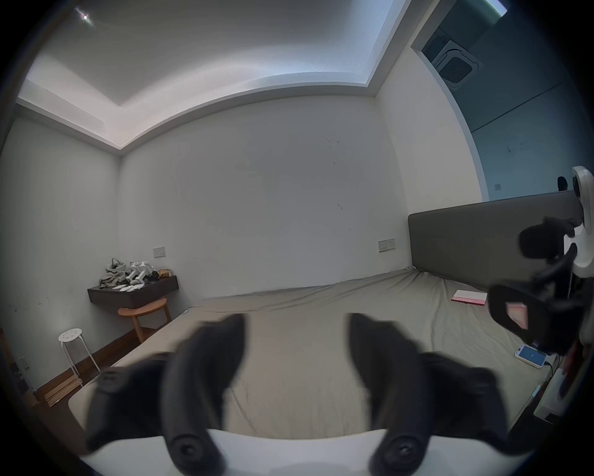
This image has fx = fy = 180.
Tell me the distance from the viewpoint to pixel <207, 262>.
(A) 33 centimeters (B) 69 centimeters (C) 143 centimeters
C

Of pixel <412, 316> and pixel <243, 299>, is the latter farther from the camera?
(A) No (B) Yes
B

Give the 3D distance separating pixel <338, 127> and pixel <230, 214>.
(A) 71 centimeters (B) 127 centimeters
B

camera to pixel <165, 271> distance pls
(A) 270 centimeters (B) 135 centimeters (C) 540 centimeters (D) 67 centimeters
B

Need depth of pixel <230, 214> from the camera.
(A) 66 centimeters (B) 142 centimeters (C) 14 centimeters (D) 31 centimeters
B

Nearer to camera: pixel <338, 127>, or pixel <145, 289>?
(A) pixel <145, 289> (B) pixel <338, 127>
A

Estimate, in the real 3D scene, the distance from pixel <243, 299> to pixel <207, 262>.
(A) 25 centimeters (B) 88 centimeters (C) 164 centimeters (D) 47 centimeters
D

